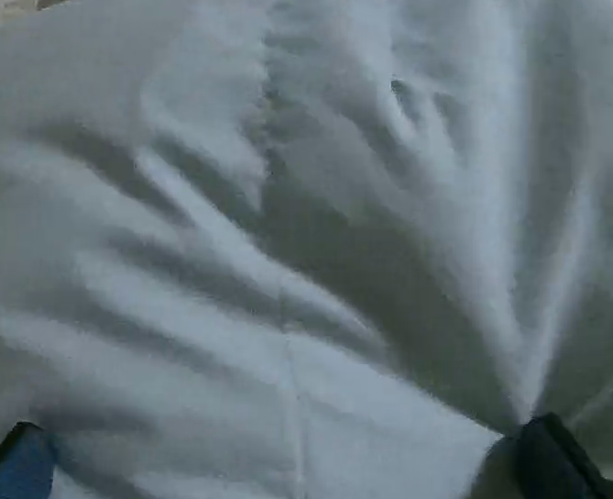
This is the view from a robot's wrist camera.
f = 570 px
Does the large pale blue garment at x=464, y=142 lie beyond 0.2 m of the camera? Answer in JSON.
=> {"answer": false}
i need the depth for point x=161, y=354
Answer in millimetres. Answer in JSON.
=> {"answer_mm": 105}
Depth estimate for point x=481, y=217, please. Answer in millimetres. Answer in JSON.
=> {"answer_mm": 106}
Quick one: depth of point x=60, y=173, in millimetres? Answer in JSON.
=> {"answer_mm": 117}
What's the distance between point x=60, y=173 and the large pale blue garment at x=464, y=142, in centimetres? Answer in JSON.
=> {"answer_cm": 9}
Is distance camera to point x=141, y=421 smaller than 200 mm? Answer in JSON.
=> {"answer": true}
